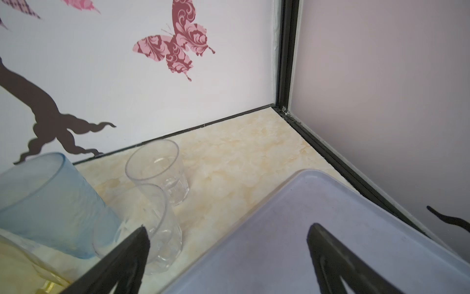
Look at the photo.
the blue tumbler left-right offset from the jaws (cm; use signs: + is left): 19.4
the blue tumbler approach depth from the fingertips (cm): 7.2
